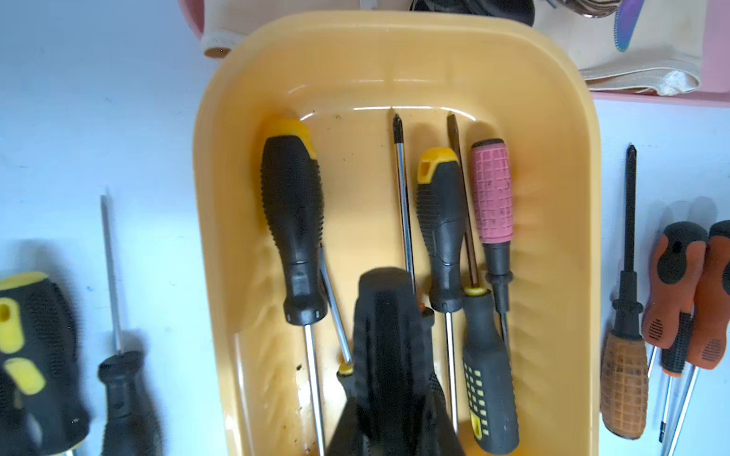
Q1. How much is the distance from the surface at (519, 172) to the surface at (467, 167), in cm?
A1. 2.9 centimetres

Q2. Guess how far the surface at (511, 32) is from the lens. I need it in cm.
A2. 11.8 centimetres

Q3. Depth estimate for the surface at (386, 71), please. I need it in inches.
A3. 5.8 inches

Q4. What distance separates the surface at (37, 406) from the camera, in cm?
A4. 15.7 centimetres

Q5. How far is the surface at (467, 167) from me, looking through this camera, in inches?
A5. 7.2 inches

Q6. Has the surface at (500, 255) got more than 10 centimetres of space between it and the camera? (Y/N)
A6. Y

